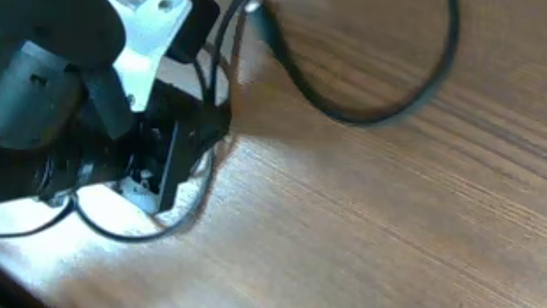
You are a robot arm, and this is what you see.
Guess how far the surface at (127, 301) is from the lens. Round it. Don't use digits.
Fifty-two centimetres
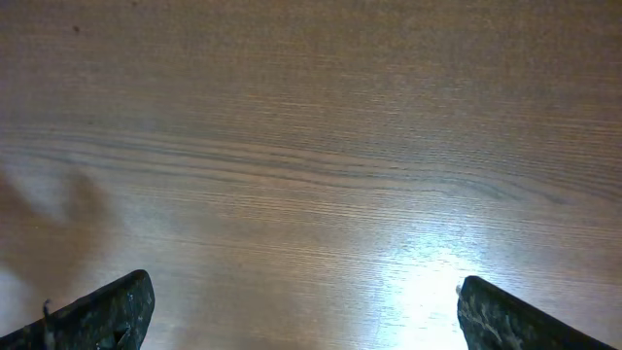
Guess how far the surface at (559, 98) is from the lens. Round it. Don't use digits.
Twenty-five centimetres
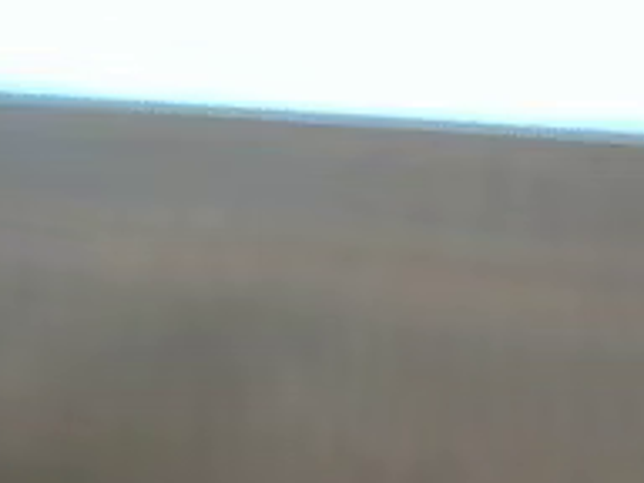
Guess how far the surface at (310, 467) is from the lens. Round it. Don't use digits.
Thirty-nine centimetres
